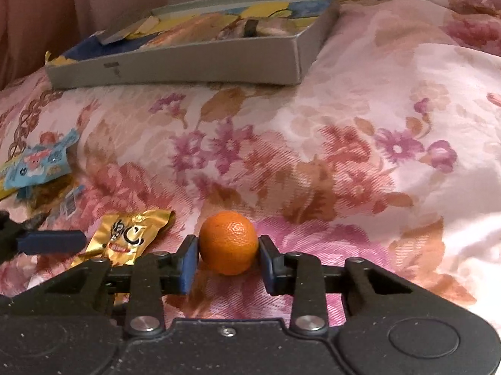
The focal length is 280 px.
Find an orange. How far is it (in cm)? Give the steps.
Position in the image: (227, 235)
Endpoints: (228, 211), (228, 275)
Size in the image = 275 − 211 = 64 px
True size ≈ 3.2 cm
Distance = focal length × true size ÷ size in the image = 280 × 3.2 ÷ 64 = 14.0 cm
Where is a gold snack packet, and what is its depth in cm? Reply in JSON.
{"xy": [123, 237], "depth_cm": 18.4}
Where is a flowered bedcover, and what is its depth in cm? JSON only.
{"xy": [393, 159], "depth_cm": 15.9}
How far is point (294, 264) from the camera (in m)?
0.10
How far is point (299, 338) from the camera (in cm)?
5.4
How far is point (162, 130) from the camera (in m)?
0.22
